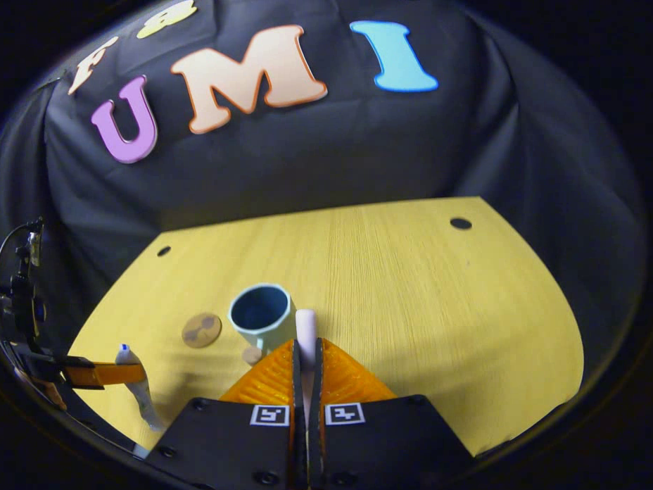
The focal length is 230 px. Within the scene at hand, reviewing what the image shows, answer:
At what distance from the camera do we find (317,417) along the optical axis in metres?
0.060

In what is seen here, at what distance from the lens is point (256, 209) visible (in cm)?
62.4

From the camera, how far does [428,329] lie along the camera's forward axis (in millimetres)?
263

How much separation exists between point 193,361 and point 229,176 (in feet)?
1.695

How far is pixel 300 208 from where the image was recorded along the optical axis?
623mm

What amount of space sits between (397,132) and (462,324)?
49.4 cm

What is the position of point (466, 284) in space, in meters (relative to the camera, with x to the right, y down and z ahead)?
(0.226, 0.070, 0.307)

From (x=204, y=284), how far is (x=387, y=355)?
0.386 m

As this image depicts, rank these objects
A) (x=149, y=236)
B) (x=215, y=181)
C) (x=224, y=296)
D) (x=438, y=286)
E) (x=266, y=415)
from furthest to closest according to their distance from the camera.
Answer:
1. (x=149, y=236)
2. (x=215, y=181)
3. (x=224, y=296)
4. (x=438, y=286)
5. (x=266, y=415)

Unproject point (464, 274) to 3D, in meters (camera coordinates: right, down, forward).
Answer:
(0.232, 0.055, 0.325)

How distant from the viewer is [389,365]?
0.233 metres

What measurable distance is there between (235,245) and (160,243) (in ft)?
1.183

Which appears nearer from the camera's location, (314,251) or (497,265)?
(497,265)

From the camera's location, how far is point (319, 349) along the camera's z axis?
0.118 metres

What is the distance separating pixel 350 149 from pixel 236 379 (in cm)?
58.1

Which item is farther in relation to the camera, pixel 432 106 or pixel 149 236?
pixel 149 236

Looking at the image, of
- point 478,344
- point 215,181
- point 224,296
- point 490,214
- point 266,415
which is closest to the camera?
point 266,415

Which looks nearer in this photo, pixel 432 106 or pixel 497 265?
pixel 497 265

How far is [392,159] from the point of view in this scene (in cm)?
52.5

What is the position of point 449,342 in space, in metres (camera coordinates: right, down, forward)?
(0.162, 0.141, 0.236)

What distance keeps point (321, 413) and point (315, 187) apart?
57.6 cm

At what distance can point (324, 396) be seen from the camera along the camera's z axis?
0.075 metres

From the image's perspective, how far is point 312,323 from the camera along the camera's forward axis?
0.422 feet
